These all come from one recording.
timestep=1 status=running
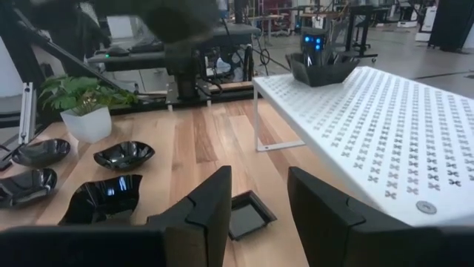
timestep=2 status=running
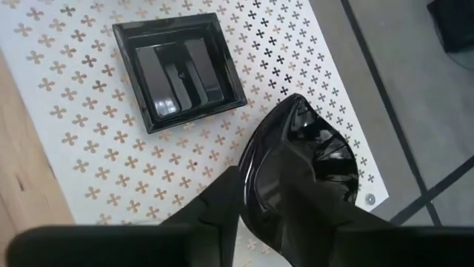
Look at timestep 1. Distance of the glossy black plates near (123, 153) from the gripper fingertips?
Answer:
39.5 centimeters
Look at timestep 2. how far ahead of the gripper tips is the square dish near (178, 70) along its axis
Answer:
5.6 centimeters
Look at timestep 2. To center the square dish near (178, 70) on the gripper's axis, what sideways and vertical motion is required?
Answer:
left 4.8 centimeters; up 4.1 centimeters
